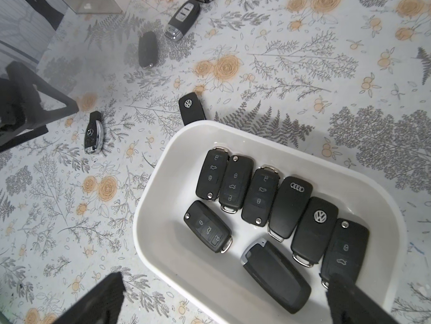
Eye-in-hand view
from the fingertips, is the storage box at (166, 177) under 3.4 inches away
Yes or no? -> No
